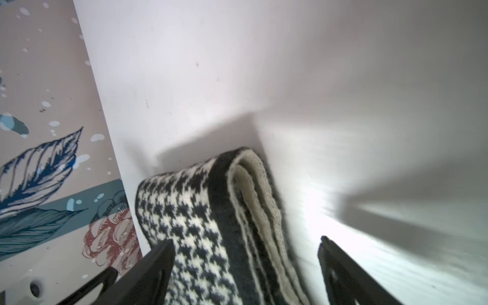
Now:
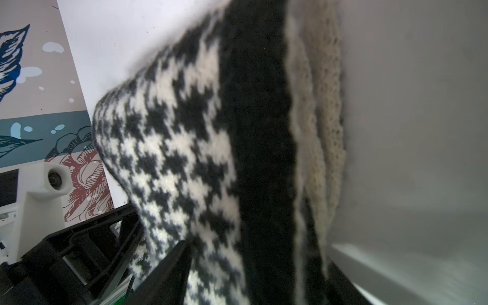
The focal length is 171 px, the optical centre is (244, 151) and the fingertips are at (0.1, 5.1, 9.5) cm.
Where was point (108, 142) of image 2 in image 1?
[151, 216]
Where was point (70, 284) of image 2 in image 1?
out of view
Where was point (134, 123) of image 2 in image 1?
[170, 209]
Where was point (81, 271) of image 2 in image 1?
out of view
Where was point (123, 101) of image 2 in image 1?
[163, 195]
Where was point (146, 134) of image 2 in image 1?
[177, 215]
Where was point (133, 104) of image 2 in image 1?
[169, 200]
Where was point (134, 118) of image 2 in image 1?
[170, 207]
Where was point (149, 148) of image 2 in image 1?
[178, 222]
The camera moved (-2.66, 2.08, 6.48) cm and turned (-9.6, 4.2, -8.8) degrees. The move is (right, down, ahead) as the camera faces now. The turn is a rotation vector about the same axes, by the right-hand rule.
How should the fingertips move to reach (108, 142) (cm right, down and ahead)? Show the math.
In image 1: (151, 216)
Lens distortion: small, but non-square pixels can throw off triangulation
Estimated depth ≈ 12.8 cm
Right of the camera = (x - centre x) × depth / focal length = (108 - 244) × 12.8 / 171 = -10.2 cm
Down from the camera = (y - centre y) × depth / focal length = (142 - 151) × 12.8 / 171 = -0.7 cm
From the fingertips = (right, down, depth) - fingertips = (-10.2, -0.7, 12.8) - (0.1, 5.1, 9.5) = (-10.3, -5.8, 3.3) cm
Between the fingers? no
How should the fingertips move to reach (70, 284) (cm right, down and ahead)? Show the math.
In image 1: out of view, so can't triangulate
Estimated depth ≈ 11.8 cm
Right of the camera ≈ -12.0 cm
Down from the camera ≈ 8.6 cm
From the fingertips = (right, down, depth) - fingertips = (-12.0, 8.6, 11.8) - (0.1, 5.1, 9.5) = (-12.1, 3.5, 2.3) cm
Between the fingers? no
